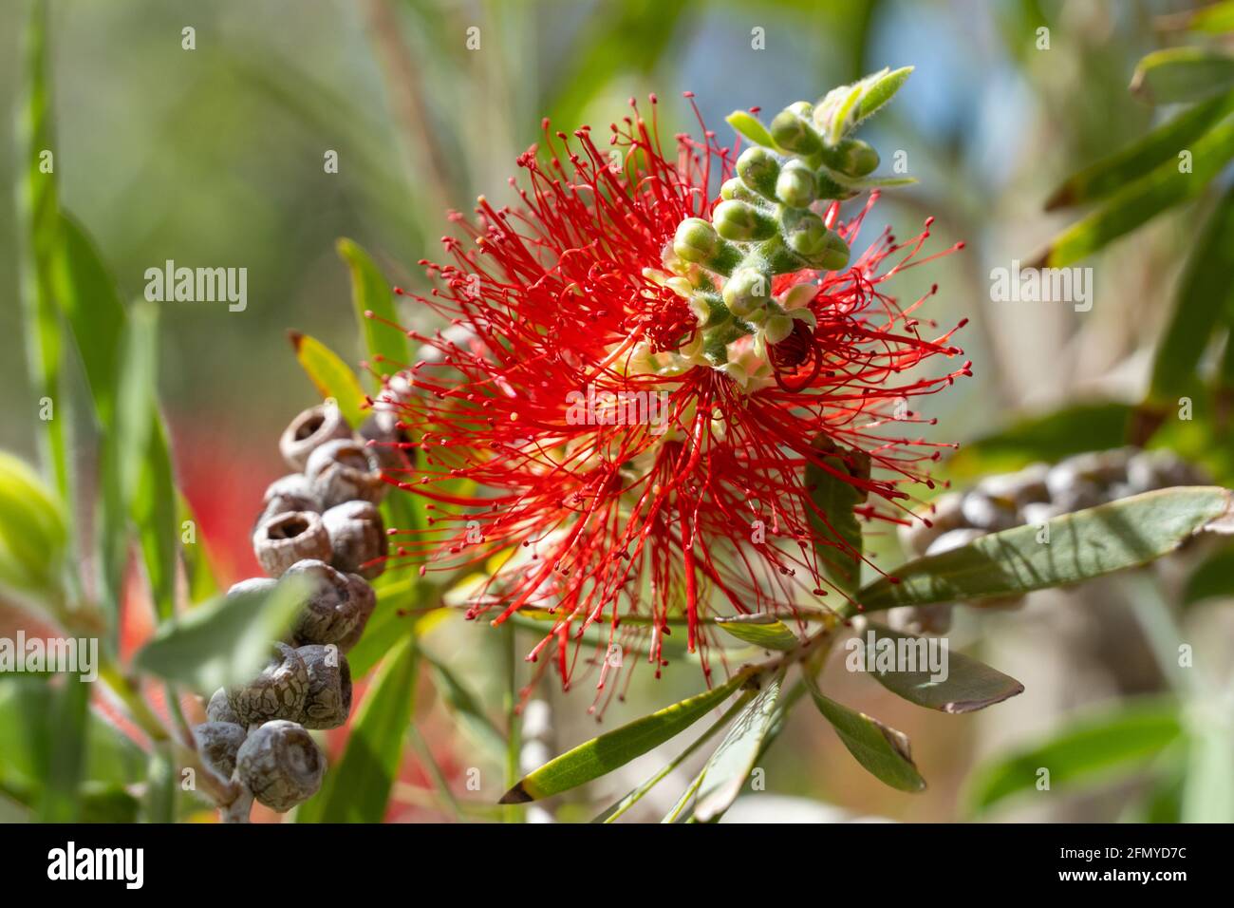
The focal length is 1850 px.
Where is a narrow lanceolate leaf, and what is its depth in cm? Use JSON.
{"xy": [617, 745], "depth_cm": 15.0}
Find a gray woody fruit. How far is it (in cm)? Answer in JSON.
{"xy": [280, 765], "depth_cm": 14.3}
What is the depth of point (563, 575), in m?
0.162
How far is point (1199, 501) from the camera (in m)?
0.147
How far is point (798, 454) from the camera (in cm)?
16.3
